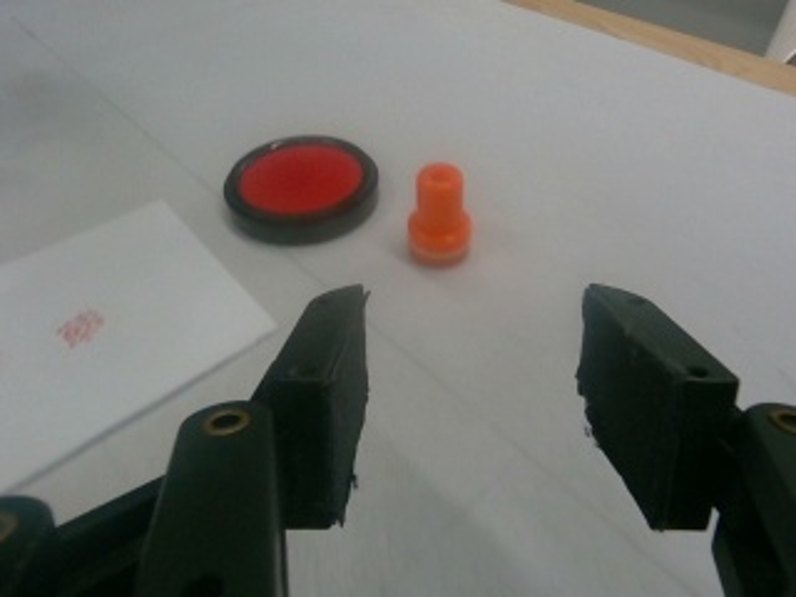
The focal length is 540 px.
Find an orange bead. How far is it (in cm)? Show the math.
Location: (441, 222)
Endpoints: (440, 162), (440, 264)
Apparent size = 264 - 162 = 102 px
True size: about 4.0 cm
Depth = focal length * true size / apparent size = 540 * 4.0 / 102 = 21.2 cm
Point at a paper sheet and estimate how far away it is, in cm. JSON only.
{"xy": [63, 342], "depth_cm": 19.4}
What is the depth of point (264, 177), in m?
0.243
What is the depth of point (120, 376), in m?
0.184
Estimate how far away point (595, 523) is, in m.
0.149
